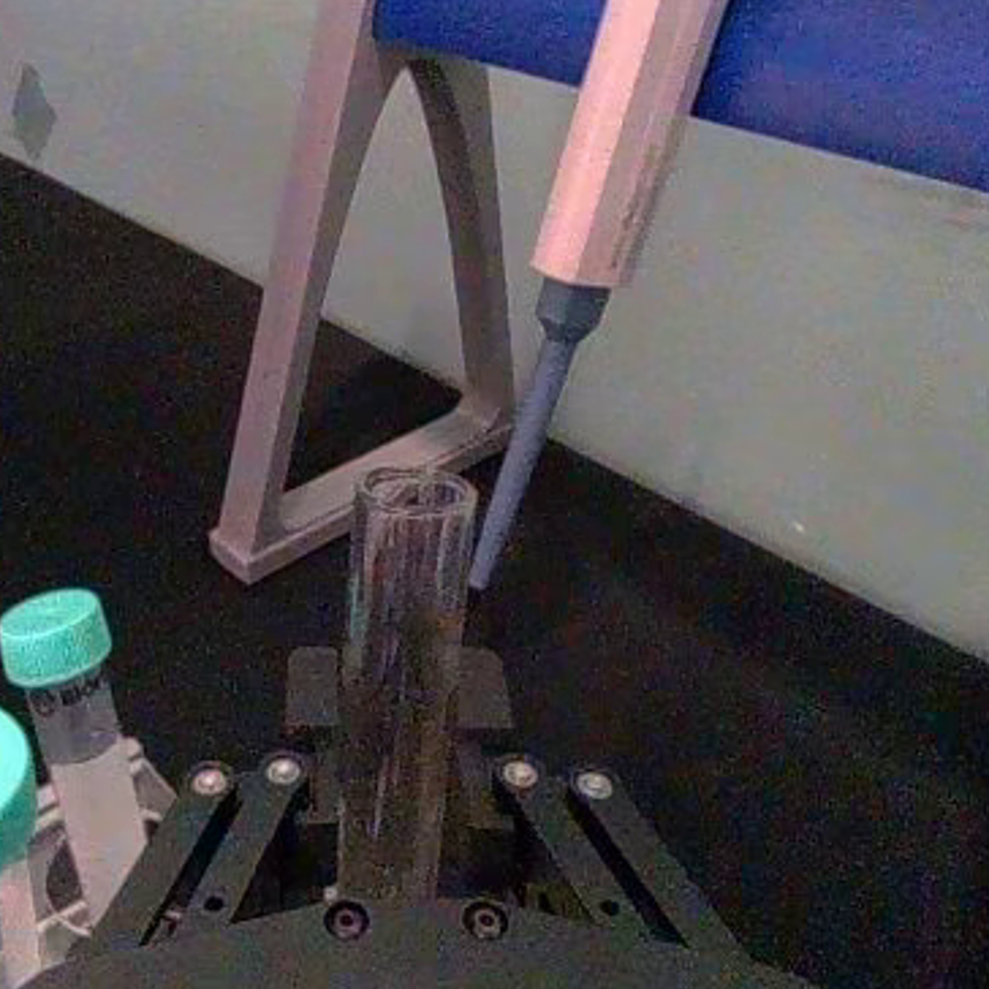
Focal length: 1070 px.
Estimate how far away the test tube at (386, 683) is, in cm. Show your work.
Actual span ~ 1.5 cm
Edges: (341, 679), (455, 689)
Apparent span = sqrt((455 - 341)**2 + (689 - 679)**2) = 114 px
Depth = focal length * actual span / apparent span = 1070 * 1.5 / 114 = 14.1 cm
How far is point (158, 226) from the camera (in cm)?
74.5
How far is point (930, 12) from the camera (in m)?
0.23
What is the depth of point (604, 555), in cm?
43.7
